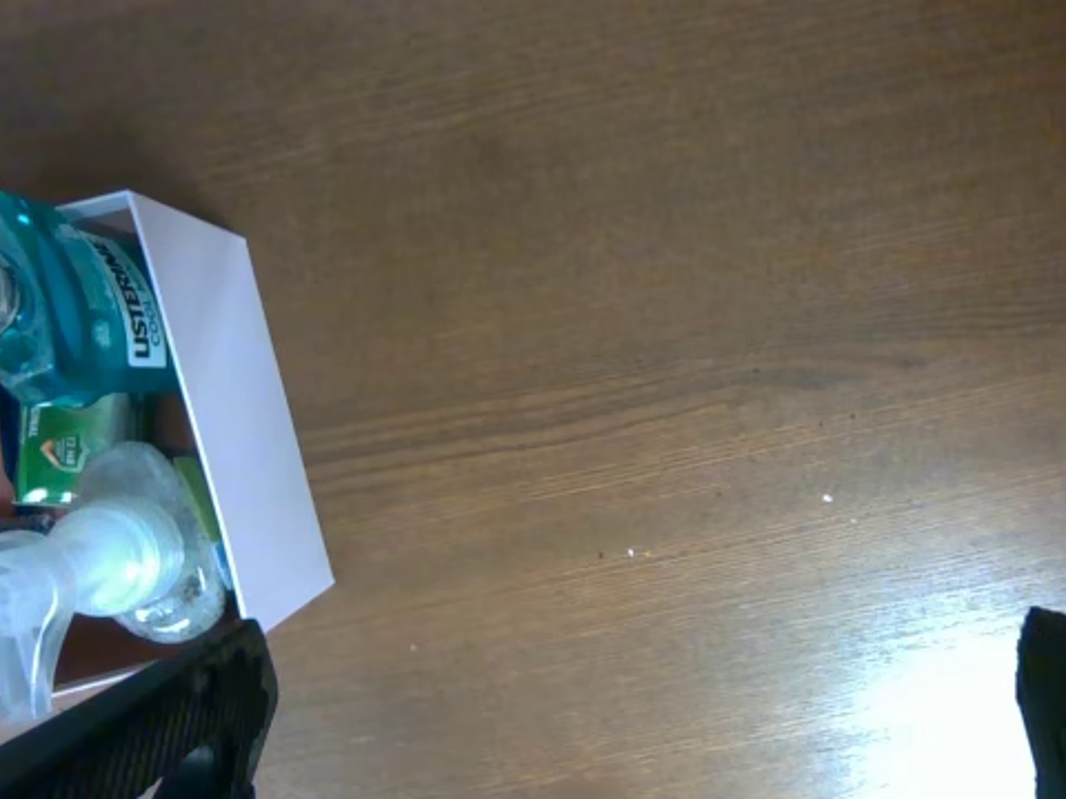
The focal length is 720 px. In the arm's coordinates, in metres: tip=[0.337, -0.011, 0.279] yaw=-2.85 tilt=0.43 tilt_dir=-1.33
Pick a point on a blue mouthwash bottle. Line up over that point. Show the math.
Blue mouthwash bottle: at (34, 291)
Going straight down, the gripper lands at: (608, 465)
Gap right in the image ≈ -0.198 m
Gap up in the image ≈ 0.071 m
Image right, in the arm's axes = (cos(yaw), sin(yaw)) = (cos(-2.85), sin(-2.85)) = (-0.958, -0.287)
Image up, in the arm's axes = (-sin(yaw), cos(yaw)) = (0.287, -0.958)
Move = gap right · image right + gap up · image up = -0.198 · (-0.958, -0.287) + 0.071 · (0.287, -0.958) = (0.210, -0.011) m
Target = tip + move = (0.337, -0.011) + (0.210, -0.011) = (0.547, -0.022) m
Length of the move = √(0.210² + (-0.011)²) = 0.210 m
Lined up already (within 0.02 m)? 0.210 ≥ 0.02, so no
